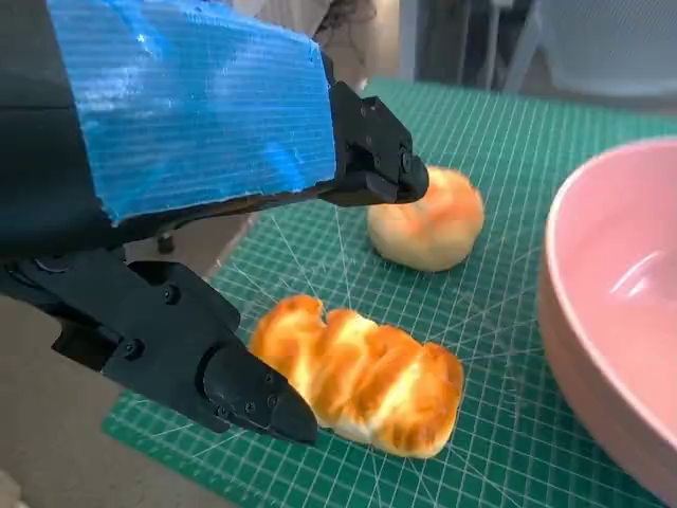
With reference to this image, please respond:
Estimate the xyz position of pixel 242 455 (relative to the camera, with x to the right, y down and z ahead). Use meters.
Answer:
(-0.049, 0.103, 0.214)

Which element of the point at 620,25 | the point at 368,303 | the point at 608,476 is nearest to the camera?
the point at 608,476

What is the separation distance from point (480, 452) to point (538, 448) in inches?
1.17

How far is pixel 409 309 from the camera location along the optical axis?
0.269m

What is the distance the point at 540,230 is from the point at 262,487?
0.253m

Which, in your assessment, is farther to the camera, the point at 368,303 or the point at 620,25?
the point at 620,25

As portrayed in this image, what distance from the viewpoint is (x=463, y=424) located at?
0.220m

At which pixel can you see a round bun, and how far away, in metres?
(428, 217), 0.264 metres

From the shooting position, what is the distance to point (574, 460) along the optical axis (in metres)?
0.205

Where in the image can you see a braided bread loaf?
[360,373]

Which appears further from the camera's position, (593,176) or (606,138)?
(606,138)

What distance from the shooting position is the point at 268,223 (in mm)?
329

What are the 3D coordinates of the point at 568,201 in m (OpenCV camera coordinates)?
(0.117, -0.028, 0.209)

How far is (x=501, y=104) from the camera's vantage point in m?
0.425

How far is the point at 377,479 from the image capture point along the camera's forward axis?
204mm

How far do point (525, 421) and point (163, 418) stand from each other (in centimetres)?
19.7

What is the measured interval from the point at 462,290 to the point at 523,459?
0.351 ft

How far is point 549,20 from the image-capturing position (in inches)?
28.79

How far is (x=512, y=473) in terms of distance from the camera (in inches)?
7.99
